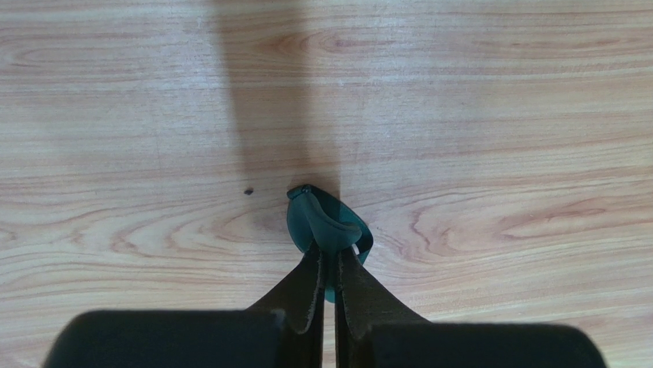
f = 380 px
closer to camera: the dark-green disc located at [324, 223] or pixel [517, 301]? The dark-green disc located at [324, 223] is closer.
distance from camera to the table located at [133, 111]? Depth: 11.1 centimeters.
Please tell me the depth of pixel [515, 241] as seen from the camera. Maybe 16.9 centimeters.
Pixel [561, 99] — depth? Depth: 12.4 centimeters.
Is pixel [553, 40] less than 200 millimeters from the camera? Yes
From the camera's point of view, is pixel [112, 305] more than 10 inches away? No
